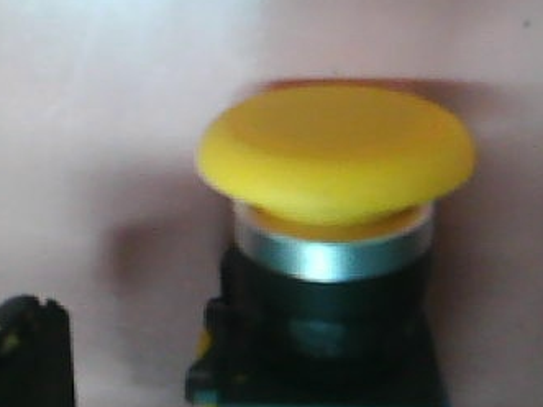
The gap from the gripper tips to the button at [335, 163] is around 3.1 centimetres.
